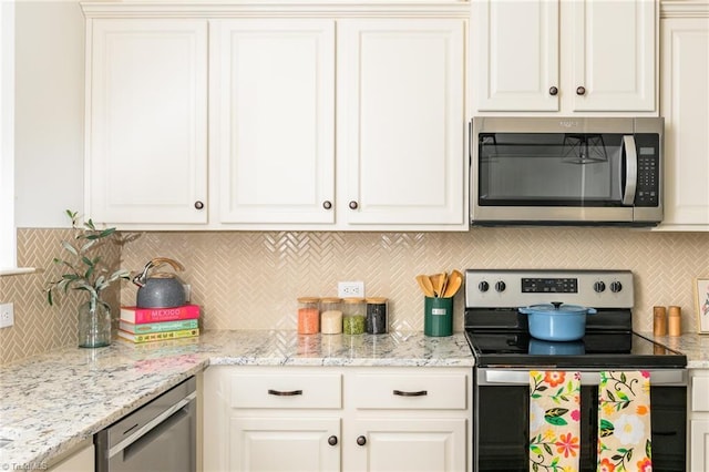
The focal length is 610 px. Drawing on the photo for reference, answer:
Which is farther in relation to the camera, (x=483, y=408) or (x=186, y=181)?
(x=186, y=181)

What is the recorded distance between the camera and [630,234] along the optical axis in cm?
277

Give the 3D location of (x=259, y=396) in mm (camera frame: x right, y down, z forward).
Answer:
(-336, 568, 2178)

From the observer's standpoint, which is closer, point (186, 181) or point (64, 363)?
point (64, 363)

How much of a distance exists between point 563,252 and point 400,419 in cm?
114

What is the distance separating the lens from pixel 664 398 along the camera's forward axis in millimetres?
2105

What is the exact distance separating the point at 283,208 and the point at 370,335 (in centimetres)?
67

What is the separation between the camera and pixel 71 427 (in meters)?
1.37

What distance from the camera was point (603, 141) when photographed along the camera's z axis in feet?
7.80

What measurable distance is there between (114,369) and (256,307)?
0.91 m

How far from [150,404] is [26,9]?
4.88 feet

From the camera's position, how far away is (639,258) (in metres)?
2.77

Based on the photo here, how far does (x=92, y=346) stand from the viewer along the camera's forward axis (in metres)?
2.38

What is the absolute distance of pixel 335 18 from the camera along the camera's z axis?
97.4 inches

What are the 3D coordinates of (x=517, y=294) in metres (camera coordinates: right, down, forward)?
(0.72, 0.26, 2.71)

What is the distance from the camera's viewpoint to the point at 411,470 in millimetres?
2170

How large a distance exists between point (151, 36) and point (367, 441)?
5.91 ft

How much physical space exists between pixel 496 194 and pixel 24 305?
1.79 m

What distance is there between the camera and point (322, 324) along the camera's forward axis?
2.68m

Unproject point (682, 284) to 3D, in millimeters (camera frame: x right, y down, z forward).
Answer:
(1482, 217, 2770)
